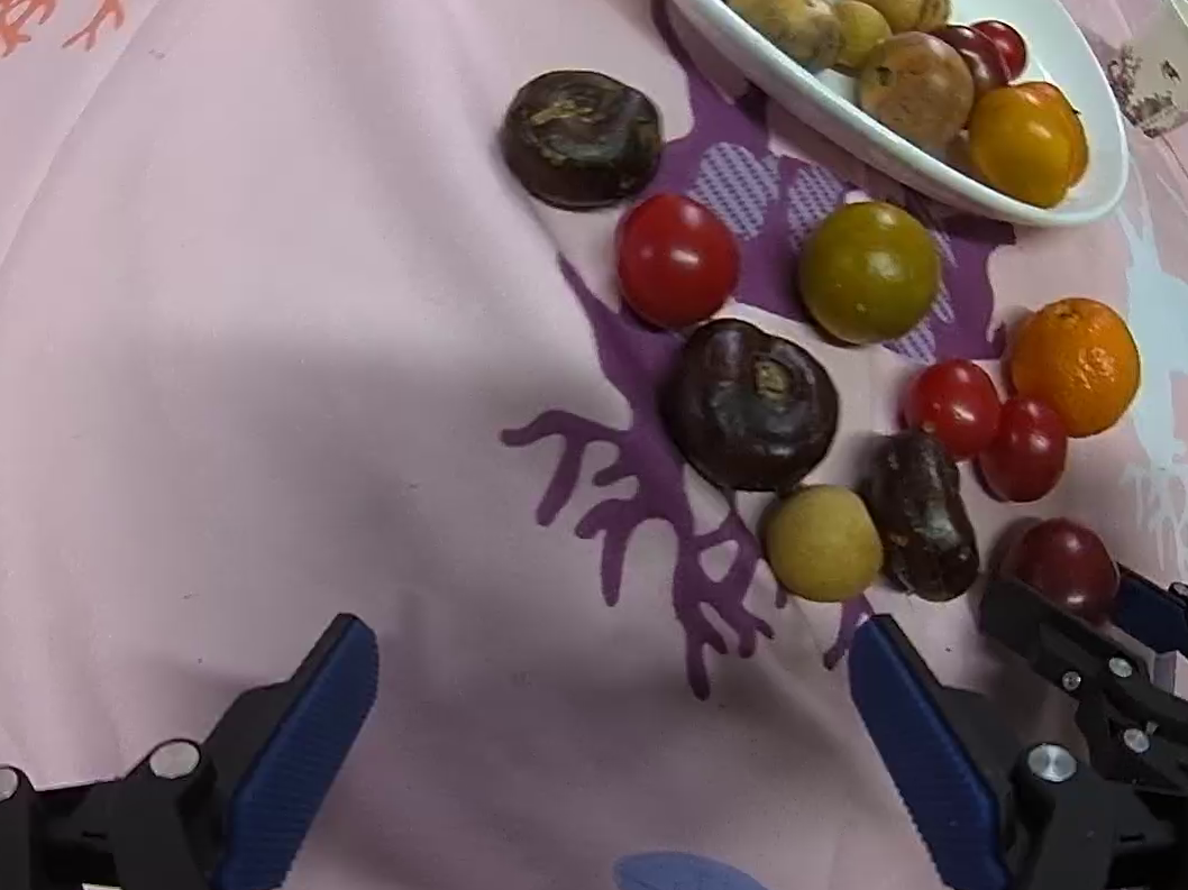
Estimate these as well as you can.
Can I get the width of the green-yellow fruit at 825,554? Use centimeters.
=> about 2.6 cm
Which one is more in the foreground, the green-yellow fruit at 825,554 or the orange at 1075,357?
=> the green-yellow fruit
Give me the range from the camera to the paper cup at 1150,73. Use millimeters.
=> about 251 mm
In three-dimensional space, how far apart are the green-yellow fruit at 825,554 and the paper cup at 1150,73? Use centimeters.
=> about 34.9 cm
